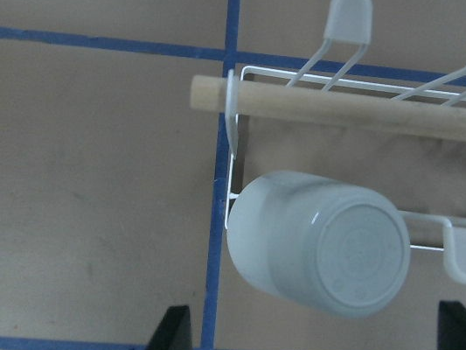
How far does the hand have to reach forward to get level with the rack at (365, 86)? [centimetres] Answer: 18.5 centimetres
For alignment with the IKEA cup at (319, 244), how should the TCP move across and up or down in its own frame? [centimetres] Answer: 0.3 centimetres right and 2.6 centimetres up
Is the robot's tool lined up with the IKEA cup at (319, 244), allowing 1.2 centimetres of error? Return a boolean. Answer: False
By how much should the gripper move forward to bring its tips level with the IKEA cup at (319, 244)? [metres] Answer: 0.008 metres
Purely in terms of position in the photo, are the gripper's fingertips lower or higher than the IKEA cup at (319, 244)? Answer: Lower
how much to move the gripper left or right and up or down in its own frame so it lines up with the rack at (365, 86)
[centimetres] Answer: 5.7 centimetres right and 10.7 centimetres up
